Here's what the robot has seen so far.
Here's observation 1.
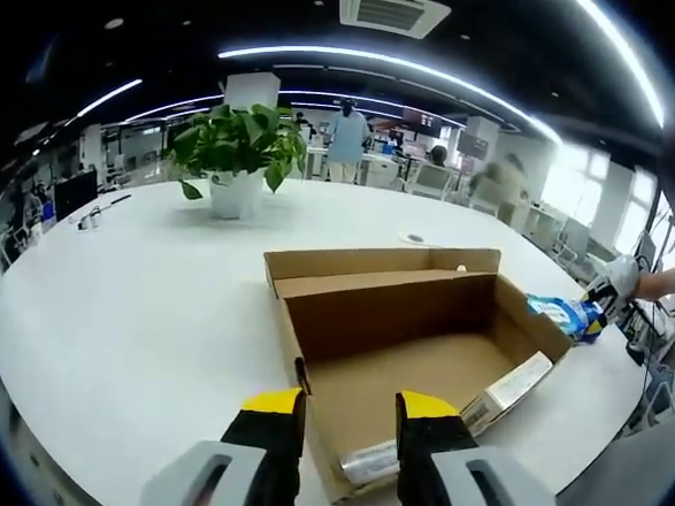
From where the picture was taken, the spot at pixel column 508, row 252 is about 648 mm away.
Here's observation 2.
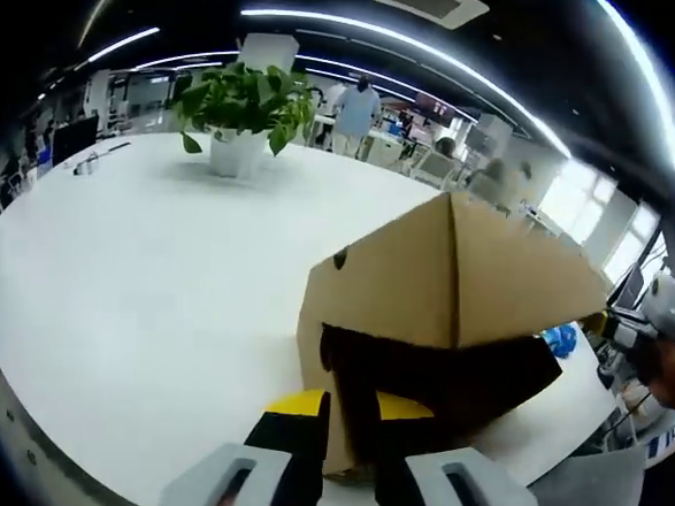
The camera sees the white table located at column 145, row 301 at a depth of 217 mm.
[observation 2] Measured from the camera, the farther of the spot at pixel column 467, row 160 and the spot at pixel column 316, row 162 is the spot at pixel column 467, row 160.
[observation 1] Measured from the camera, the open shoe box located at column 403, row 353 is 259 mm away.
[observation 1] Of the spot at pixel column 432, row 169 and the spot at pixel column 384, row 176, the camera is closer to the spot at pixel column 432, row 169.
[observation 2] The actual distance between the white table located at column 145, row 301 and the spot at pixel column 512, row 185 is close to 3914 mm.
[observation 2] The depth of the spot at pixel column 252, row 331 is 238 mm.
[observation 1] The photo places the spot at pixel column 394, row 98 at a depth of 4828 mm.
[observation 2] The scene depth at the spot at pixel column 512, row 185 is 2777 mm.
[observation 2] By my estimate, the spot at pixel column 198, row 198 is 432 mm from the camera.
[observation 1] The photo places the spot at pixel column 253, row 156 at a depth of 491 mm.
